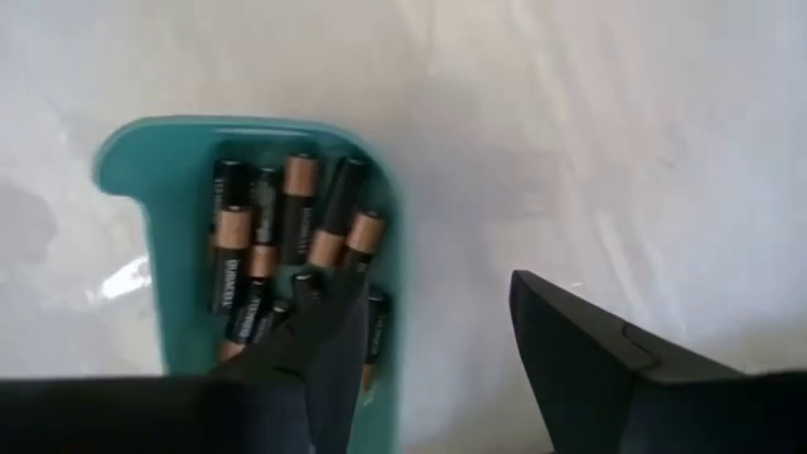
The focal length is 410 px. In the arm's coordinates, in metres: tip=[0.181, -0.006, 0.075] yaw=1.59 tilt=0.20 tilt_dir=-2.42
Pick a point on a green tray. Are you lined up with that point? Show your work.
Green tray: at (158, 153)
Where the gripper would land: (449, 231)
Offset right in the image ≈ -0.102 m
Offset up in the image ≈ 0.036 m
Image right, in the arm's axes = (cos(yaw), sin(yaw)) = (cos(1.59), sin(1.59)) = (-0.019, 1.000)
Image up, in the arm's axes = (-sin(yaw), cos(yaw)) = (-1.000, -0.019)
Move = offset right × image right + offset up × image up = -0.102 × (-0.019, 1.000) + 0.036 × (-1.000, -0.019) = (-0.034, -0.103) m
New position = tip + move = (0.181, -0.006) + (-0.034, -0.103) = (0.147, -0.109) m
Distance to move = √((-0.034)² + (-0.103)²) = 0.108 m
Lined up (within 0.02 m)? 0.108 ≥ 0.02, so no
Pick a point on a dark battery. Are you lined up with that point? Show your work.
Dark battery: at (300, 163)
Where the gripper would land: (449, 231)
Offset right in the image ≈ -0.059 m
Offset up in the image ≈ 0.031 m
Image right, in the arm's axes = (cos(yaw), sin(yaw)) = (cos(1.59), sin(1.59)) = (-0.019, 1.000)
Image up, in the arm's axes = (-sin(yaw), cos(yaw)) = (-1.000, -0.019)
Move = offset right × image right + offset up × image up = -0.059 × (-0.019, 1.000) + 0.031 × (-1.000, -0.019) = (-0.030, -0.060) m
New position = tip + move = (0.181, -0.006) + (-0.030, -0.060) = (0.151, -0.066) m
Distance to move = √((-0.030)² + (-0.060)²) = 0.067 m
Lined up (within 0.02 m)? 0.067 ≥ 0.02, so no
